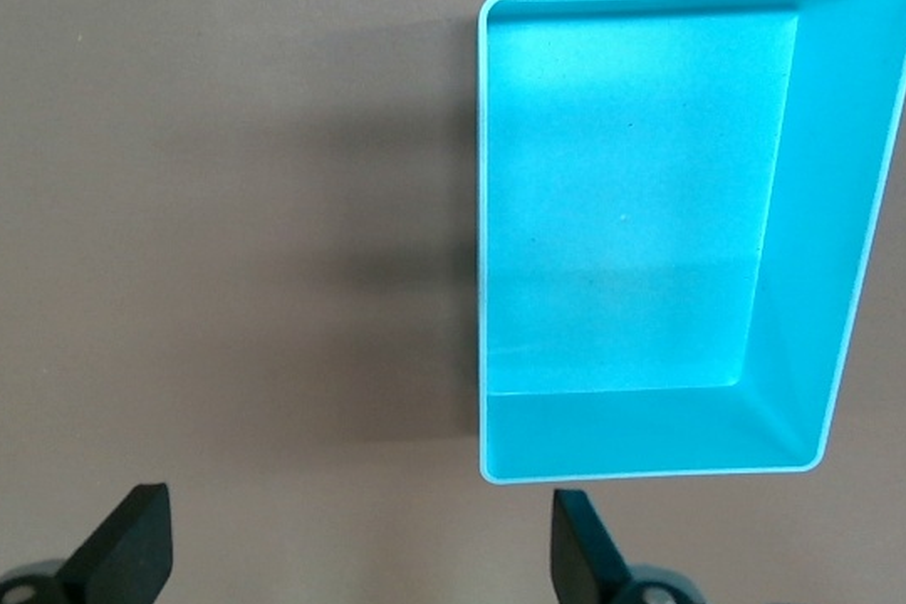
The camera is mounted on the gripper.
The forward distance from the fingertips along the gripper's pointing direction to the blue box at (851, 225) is 244 millimeters.
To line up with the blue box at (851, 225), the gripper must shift right.
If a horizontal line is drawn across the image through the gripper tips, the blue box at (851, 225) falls above it.
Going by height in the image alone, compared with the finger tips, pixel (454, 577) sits lower.
